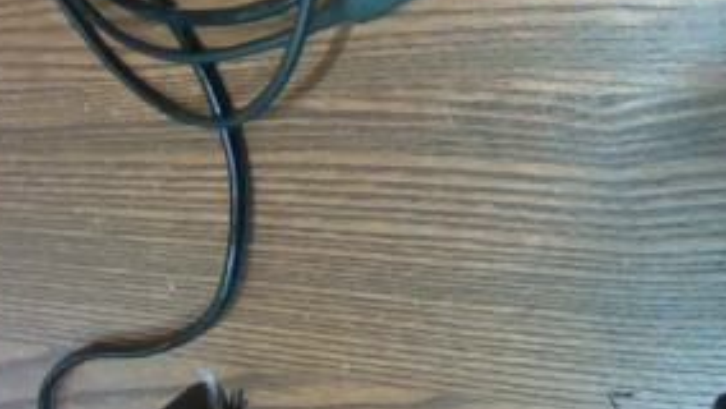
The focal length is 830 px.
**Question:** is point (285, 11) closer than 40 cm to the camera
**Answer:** Yes.

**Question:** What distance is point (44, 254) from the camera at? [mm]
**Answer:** 346 mm.

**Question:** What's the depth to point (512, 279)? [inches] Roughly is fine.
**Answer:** 9 in.

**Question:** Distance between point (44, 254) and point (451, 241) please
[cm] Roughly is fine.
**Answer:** 18 cm.

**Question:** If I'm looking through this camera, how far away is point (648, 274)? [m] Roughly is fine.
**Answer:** 0.21 m.

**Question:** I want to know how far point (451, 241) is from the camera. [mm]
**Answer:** 242 mm.

